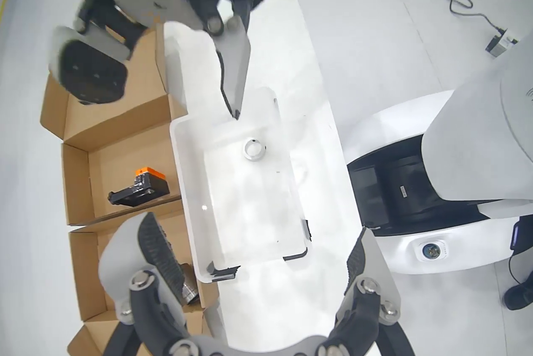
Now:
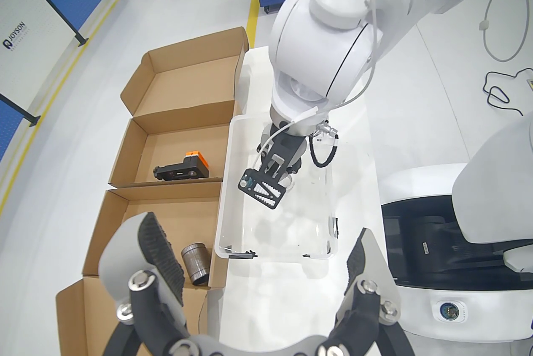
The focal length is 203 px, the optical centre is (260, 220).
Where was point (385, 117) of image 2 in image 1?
[345, 48]
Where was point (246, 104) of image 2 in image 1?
[183, 90]
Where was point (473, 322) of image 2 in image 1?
[455, 255]
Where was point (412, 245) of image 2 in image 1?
[390, 190]
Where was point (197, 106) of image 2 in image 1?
[128, 111]
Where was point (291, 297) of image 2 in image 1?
[281, 291]
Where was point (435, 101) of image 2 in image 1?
[395, 18]
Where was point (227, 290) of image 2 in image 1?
[222, 298]
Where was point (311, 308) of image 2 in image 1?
[302, 297]
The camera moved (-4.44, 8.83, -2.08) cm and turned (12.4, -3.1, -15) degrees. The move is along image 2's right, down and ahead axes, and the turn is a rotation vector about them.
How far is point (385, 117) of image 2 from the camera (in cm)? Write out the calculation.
In image 1: (345, 48)
Lens distortion: too large to triangulate
Estimated depth ~ 114.1 cm
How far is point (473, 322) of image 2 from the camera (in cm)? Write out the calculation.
In image 1: (455, 255)
Lens distortion: too large to triangulate
Estimated depth ~ 50.7 cm
